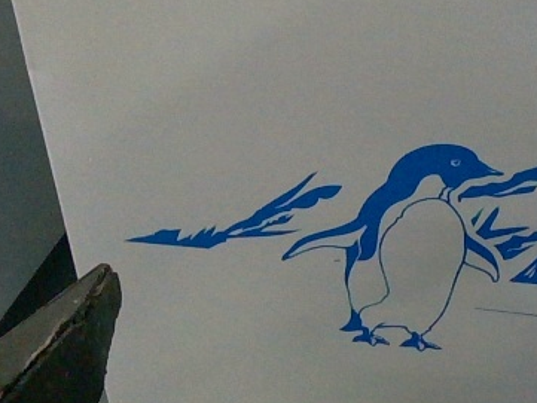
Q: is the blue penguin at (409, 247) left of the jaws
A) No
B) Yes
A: A
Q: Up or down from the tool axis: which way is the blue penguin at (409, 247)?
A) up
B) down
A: B
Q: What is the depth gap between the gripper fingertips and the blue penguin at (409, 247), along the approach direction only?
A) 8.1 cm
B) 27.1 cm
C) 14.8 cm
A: C
